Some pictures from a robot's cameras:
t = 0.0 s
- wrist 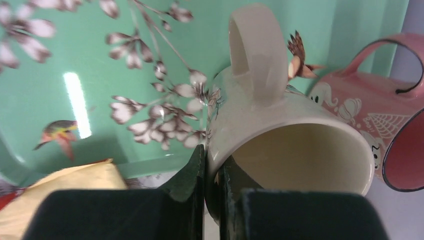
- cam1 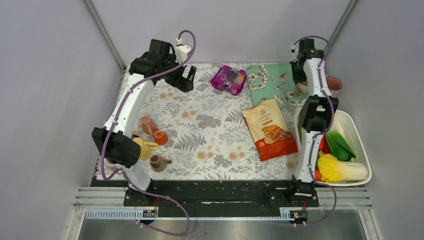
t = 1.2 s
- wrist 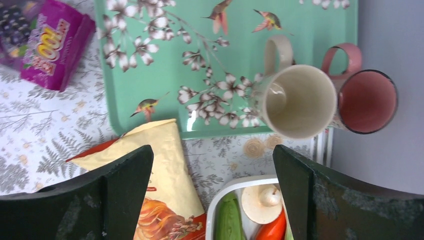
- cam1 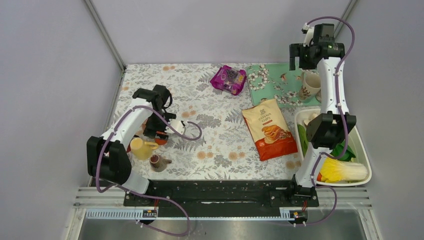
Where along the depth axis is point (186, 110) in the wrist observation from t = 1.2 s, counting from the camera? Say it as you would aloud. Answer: three hundred ninety-five millimetres
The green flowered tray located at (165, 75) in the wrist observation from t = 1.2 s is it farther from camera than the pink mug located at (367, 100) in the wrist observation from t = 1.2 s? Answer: yes
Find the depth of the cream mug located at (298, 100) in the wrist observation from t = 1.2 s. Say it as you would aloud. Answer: three hundred forty-four millimetres
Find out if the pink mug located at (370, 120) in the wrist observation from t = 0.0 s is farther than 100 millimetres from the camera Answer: yes
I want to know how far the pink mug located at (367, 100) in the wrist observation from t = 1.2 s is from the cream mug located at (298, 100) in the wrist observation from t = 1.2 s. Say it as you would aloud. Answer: ninety-seven millimetres
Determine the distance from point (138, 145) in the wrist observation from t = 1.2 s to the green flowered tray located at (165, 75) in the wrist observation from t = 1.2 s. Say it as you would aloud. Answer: one hundred thirty-one millimetres
